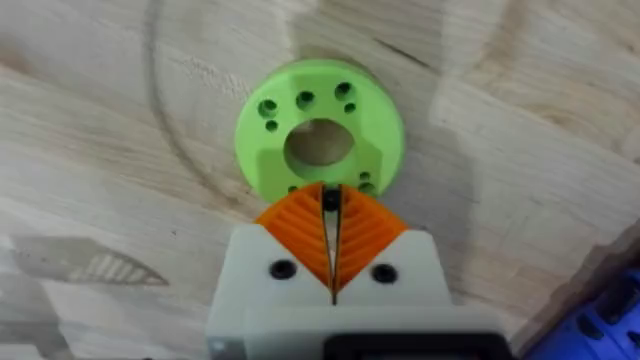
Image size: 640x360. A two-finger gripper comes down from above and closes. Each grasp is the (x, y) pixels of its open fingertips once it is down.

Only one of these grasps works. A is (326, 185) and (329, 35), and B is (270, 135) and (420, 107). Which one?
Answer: A

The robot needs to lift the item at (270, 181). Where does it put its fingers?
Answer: [[321, 185], [322, 34]]

